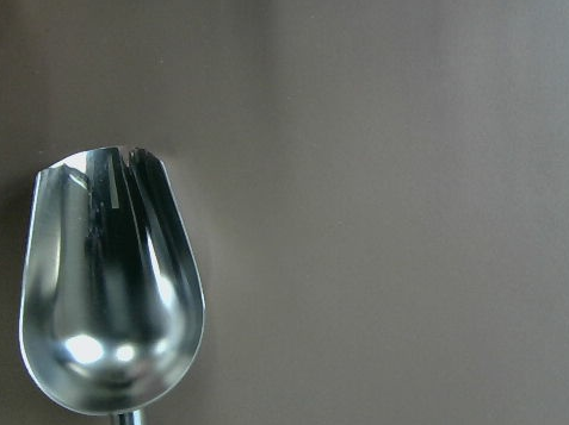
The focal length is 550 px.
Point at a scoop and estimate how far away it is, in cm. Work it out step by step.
Pixel: (111, 275)
Edge pixels: (112, 148), (112, 416)
Apparent size = 416 − 148 = 268 px
Actual size ≈ 14.9 cm
Distance = focal length × actual size / apparent size = 550 × 14.9 / 268 = 30.6 cm
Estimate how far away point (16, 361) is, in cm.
33.0
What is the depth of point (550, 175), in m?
0.372
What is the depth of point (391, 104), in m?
0.356
